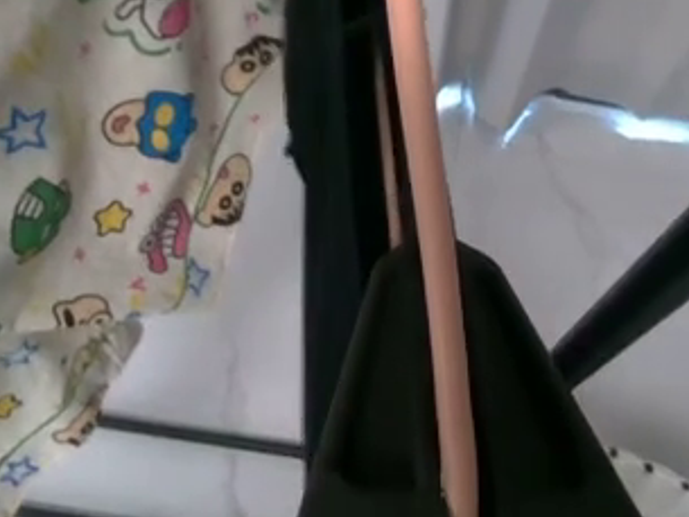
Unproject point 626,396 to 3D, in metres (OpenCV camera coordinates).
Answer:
(0.434, 0.211, 1.094)

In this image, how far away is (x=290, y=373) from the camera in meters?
1.107

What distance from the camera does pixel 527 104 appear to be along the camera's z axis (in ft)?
4.182

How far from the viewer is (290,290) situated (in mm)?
1156

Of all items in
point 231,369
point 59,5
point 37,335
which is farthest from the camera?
point 231,369

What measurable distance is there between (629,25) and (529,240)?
14.21 inches

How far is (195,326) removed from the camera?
113.5 centimetres

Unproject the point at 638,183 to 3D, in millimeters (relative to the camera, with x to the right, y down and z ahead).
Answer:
(502, -127, 1228)

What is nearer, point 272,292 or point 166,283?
point 166,283

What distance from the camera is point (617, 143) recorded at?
1255 millimetres

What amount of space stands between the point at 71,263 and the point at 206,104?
0.378 ft

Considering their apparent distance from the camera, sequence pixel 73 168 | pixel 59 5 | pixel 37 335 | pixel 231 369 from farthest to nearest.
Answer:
1. pixel 231 369
2. pixel 37 335
3. pixel 73 168
4. pixel 59 5

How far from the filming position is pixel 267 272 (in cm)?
116.9

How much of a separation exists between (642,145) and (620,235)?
0.179 meters

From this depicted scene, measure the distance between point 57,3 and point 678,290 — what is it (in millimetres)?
258

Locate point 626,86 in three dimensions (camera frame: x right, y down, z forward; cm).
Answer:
(48.0, -29.1, 122.6)

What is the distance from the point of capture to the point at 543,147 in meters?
1.254

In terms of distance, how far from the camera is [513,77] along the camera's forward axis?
1137 mm

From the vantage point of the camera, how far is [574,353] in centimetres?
31.4

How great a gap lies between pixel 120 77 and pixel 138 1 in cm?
4.0

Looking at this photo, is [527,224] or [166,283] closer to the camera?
[166,283]

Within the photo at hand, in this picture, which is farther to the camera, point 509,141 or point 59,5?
point 509,141

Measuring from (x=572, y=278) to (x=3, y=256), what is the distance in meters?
0.970
